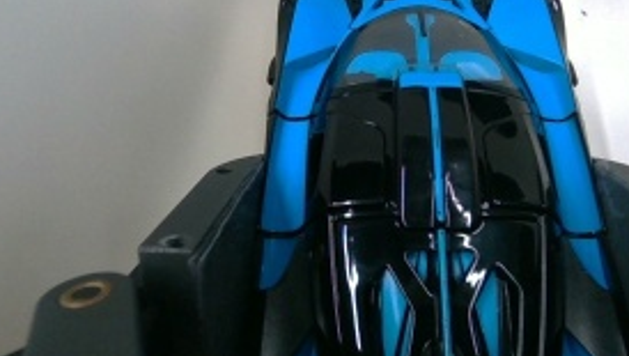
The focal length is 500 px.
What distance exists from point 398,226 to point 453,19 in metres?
0.046

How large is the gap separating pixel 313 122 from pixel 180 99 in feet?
0.445

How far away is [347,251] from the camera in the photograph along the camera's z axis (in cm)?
7.6

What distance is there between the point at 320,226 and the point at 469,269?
24 mm

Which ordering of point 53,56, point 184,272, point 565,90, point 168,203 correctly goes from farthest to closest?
1. point 53,56
2. point 168,203
3. point 565,90
4. point 184,272

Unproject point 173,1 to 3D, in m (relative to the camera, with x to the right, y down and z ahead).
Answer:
(-0.060, -0.076, 0.219)

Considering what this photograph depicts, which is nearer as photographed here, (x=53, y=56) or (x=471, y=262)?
(x=471, y=262)

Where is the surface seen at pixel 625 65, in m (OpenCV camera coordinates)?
(0.107, -0.039, 0.158)

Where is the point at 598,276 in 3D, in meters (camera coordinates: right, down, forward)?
(0.045, 0.016, 0.075)

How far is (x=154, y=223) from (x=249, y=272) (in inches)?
5.37

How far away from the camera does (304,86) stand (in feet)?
0.313

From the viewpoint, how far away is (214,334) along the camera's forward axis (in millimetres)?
74

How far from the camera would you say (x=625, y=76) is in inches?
6.19

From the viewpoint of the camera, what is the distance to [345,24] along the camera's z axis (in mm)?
101

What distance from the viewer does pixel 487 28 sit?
9.7 cm

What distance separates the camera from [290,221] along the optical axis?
0.085 meters

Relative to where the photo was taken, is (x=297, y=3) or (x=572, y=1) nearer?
(x=297, y=3)

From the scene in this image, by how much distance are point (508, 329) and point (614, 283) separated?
0.070 ft

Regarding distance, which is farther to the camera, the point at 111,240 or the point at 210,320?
the point at 111,240

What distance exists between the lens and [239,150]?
0.202m

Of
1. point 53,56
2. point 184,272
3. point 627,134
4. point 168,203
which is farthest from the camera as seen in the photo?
point 53,56

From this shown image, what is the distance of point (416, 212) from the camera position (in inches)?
2.97

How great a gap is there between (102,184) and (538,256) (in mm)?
189
